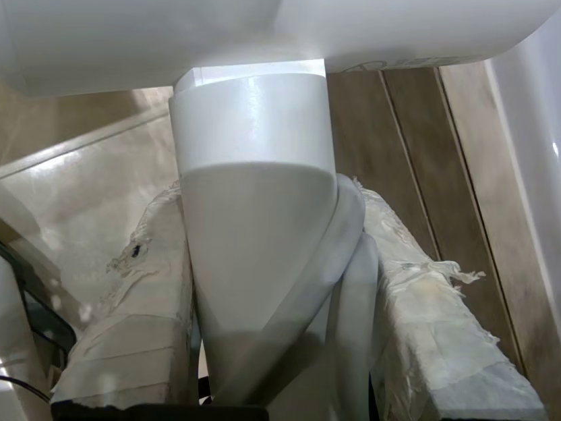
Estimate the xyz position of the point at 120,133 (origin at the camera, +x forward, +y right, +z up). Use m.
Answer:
(0.754, -0.286, 0.136)

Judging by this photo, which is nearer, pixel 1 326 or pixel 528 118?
pixel 528 118

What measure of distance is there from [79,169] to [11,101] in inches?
6.04

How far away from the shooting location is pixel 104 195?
2.451 ft

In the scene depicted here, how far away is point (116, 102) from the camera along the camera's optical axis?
749 mm

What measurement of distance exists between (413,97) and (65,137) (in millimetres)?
587

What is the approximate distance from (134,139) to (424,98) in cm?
54.6

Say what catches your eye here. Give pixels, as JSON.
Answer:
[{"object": "barrel", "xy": [206, 27]}]

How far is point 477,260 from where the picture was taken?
37.9 centimetres

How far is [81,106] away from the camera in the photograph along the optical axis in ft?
2.383

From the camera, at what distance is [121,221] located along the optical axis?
759mm

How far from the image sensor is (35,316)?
1.856 feet

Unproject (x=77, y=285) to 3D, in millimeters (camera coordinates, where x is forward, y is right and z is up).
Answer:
(735, -361, -133)

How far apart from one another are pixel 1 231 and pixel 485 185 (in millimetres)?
710

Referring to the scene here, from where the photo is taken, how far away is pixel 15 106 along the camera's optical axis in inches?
27.02

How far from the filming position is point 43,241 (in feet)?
2.330

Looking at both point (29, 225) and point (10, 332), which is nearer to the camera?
point (10, 332)

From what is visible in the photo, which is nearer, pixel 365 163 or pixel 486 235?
pixel 486 235
